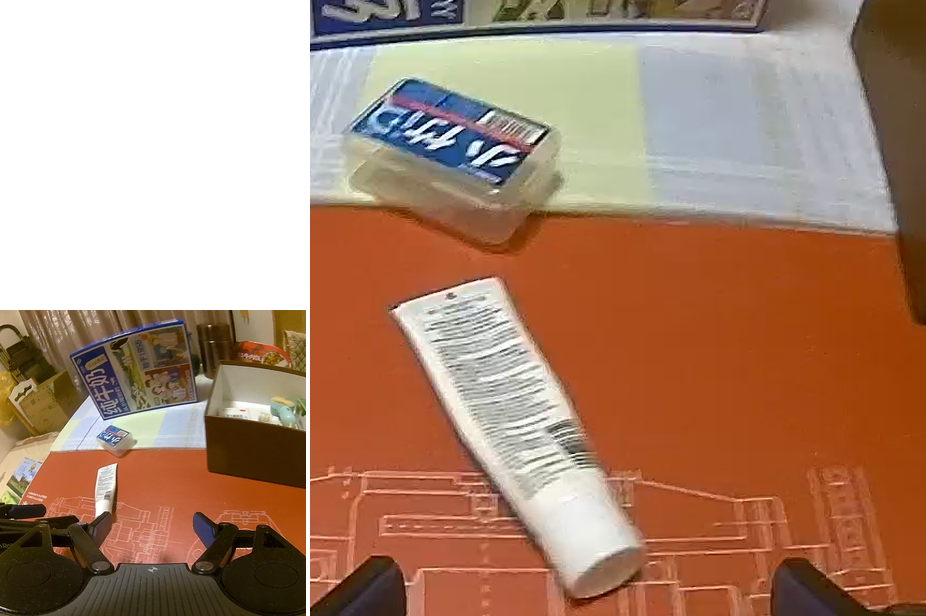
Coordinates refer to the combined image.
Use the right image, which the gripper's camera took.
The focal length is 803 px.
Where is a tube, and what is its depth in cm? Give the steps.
Position in the image: (518, 428)
Endpoints: (475, 464), (574, 411)
Size in the image = sqrt((574 - 475)**2 + (464 - 411)**2) = 112 px
Real size ~ 4.0 cm
Distance = focal length * real size / size in the image = 803 * 4.0 / 112 = 28.7 cm
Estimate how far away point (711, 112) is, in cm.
40.9
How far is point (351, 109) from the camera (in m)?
0.373
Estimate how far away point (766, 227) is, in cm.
36.9
